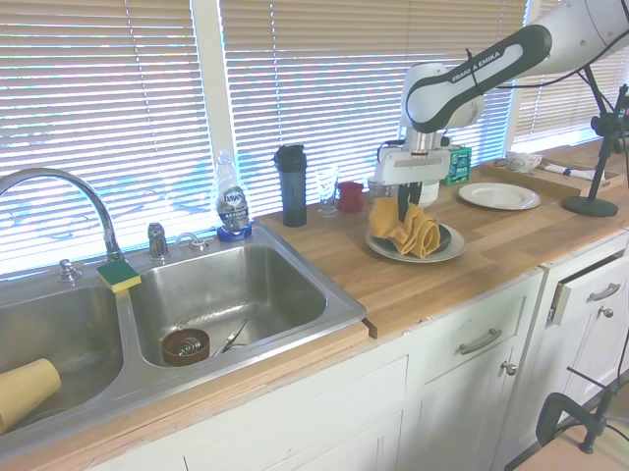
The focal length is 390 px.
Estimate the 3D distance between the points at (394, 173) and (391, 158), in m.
0.036
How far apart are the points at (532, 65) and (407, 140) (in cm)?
29.0
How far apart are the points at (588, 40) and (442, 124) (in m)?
0.235
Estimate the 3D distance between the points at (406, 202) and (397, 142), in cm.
14.7
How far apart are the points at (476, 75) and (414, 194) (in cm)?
32.9
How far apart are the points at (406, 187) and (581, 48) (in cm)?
41.2
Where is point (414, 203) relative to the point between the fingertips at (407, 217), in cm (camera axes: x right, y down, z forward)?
1.2, -3.2, -1.9
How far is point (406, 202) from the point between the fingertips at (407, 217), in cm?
4.7
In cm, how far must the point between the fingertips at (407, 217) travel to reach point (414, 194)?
6.1
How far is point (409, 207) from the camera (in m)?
0.933
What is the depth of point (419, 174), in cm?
90.2
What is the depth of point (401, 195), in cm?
93.0
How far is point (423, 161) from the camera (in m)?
0.898
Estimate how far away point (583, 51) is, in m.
0.583
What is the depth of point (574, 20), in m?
0.568
